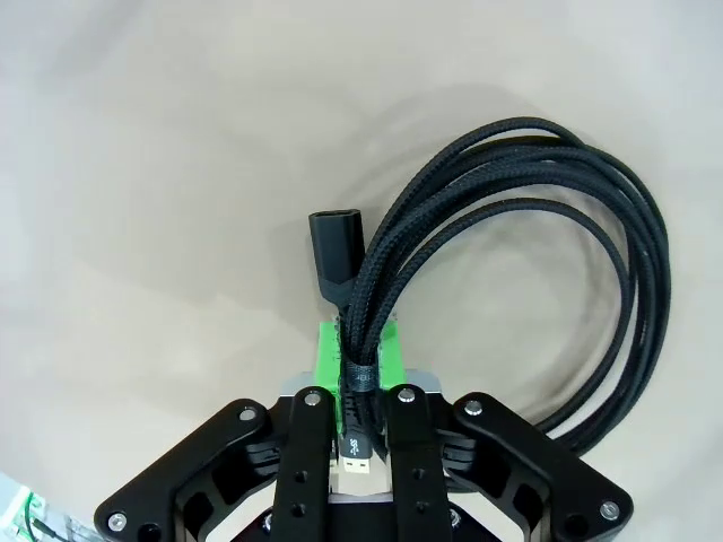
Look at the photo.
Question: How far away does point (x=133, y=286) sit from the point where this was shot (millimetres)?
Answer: It's about 159 millimetres away.

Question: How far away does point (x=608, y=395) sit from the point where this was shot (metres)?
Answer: The depth is 0.186 metres.

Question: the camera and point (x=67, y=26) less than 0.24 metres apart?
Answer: Yes

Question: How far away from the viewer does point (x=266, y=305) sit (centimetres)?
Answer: Somewhere near 16.4 centimetres.

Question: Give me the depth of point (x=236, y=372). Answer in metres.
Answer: Close to 0.172 metres.

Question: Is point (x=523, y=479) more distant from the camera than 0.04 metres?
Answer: Yes

